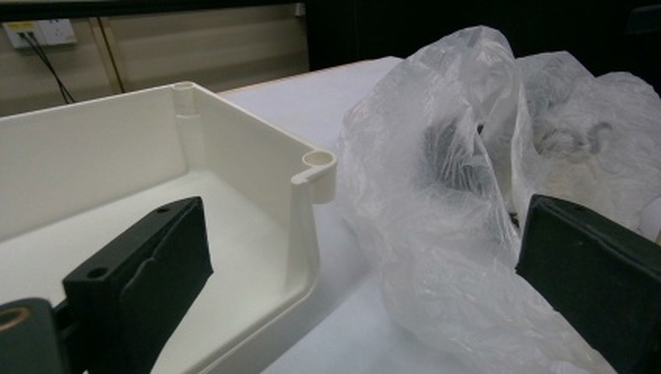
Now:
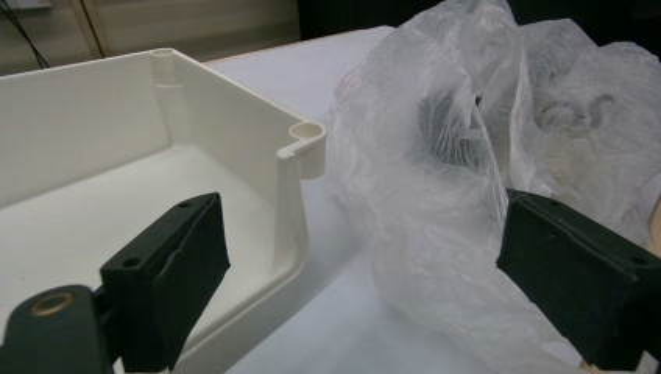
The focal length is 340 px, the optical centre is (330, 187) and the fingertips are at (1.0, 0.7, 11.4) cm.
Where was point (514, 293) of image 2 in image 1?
[519, 313]
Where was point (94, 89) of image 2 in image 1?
[120, 120]
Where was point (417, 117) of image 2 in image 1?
[422, 145]
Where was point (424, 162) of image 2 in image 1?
[430, 188]
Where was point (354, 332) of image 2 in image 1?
[365, 352]
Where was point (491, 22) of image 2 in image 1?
[490, 56]
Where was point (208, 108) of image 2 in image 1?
[224, 137]
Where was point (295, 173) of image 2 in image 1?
[308, 198]
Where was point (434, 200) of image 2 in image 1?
[439, 223]
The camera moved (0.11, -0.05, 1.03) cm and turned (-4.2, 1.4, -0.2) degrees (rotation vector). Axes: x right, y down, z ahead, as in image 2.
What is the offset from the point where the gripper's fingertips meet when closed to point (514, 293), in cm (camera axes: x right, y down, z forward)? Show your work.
Same point in image 1: (519, 313)
Lens distortion: small, but the shift is too small to rely on once the turn is undone
Depth: about 16.3 cm
Right of the camera = (x - centre x) * depth / focal length = (514 - 330) * 16.3 / 340 = 8.8 cm
Down from the camera = (y - centre y) * depth / focal length = (293 - 187) * 16.3 / 340 = 5.1 cm
From the fingertips = (right, down, depth) - fingertips = (8.8, 5.1, 16.3) - (1.0, 0.7, 11.4) = (7.8, 4.4, 4.9) cm
Would the fingertips close on that exact spot? no
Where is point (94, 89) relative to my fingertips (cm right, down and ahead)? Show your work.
Same point in image 1: (120, 120)
Lens distortion: small, but the shift is too small to rely on once the turn is undone
Depth: about 24.5 cm
Right of the camera: about -17.3 cm
Down from the camera: about -7.1 cm
From the fingertips = (right, down, depth) - fingertips = (-17.3, -7.1, 24.5) - (1.0, 0.7, 11.4) = (-18.3, -7.8, 13.1) cm
Would the fingertips close on that exact spot? no
